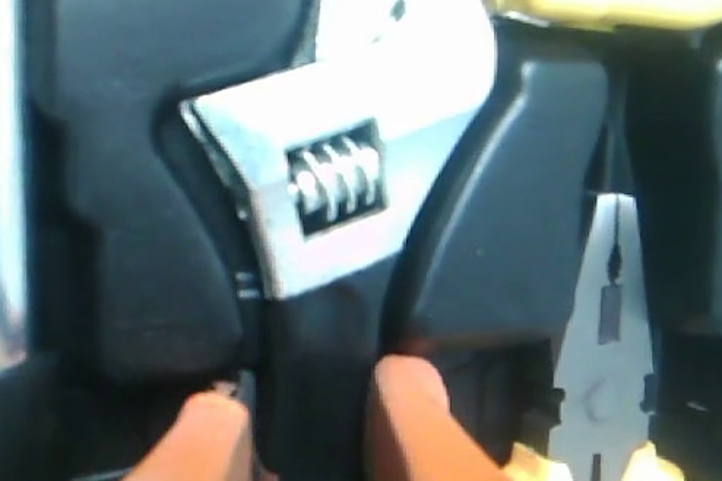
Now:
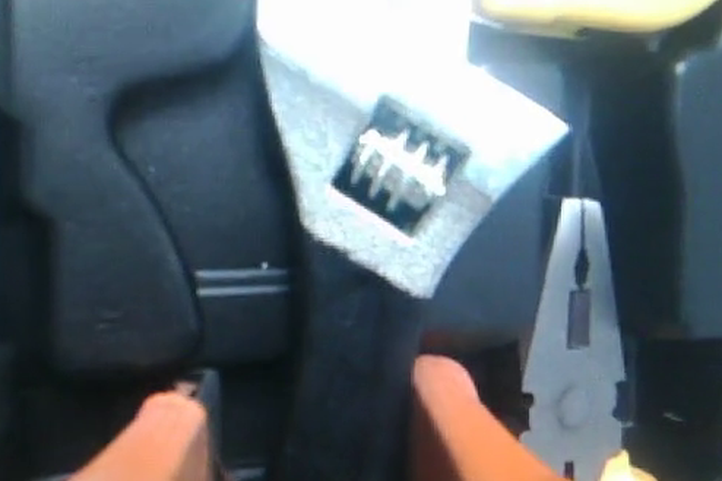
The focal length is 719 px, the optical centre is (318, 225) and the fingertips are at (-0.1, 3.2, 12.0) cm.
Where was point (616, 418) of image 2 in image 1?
[643, 410]
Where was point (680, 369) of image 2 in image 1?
[707, 362]
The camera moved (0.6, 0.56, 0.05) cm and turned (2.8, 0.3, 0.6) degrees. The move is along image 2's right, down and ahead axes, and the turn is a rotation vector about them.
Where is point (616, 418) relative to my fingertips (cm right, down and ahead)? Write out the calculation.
Match in image 1: (643, 410)
Lens distortion: small
With the camera's turn undone = (643, 410) rotated by (-2.8, -0.3, -0.6) degrees = (645, 444)
Shift in x = 645 - 616 = 29 px
Pixels from centre = 645 - 318 = 327 px
Depth = (focal length * move right - pixels from centre * move ahead) / shift = (719 * 0.6 - 327 * 0.05) / 29 = (431.4 - 16.35) / 29 = 415.05 / 29 = 14.3 cm
Right of the camera = (x - centre x) * depth / focal length = (616 - 318) * 14.3 / 719 = 5.9 cm
Down from the camera = (y - centre y) * depth / focal length = (418 - 225) * 14.3 / 719 = 3.8 cm
Offset = (right, down, depth) - fingertips = (5.9, 3.8, 14.3) - (-0.1, 3.2, 12.0) = (6.0, 0.6, 2.3) cm
Is that point where the fingertips would close? no
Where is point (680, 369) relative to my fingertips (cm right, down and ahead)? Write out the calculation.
Match in image 1: (707, 362)
Lens distortion: small
With the camera's turn undone = (707, 362) rotated by (-2.8, -0.3, -0.6) degrees = (708, 394)
Shift in x = 708 - 680 = 28 px
Pixels from centre = 708 - 318 = 390 px
Depth = (focal length * move right - pixels from centre * move ahead) / shift = (719 * 0.6 - 390 * 0.05) / 28 = (431.4 - 19.5) / 28 = 411.9 / 28 = 14.7 cm
Right of the camera = (x - centre x) * depth / focal length = (680 - 318) * 14.7 / 719 = 7.4 cm
Down from the camera = (y - centre y) * depth / focal length = (369 - 225) * 14.7 / 719 = 2.9 cm
Offset = (right, down, depth) - fingertips = (7.4, 2.9, 14.7) - (-0.1, 3.2, 12.0) = (7.5, -0.3, 2.7) cm
Is that point where the fingertips would close? no
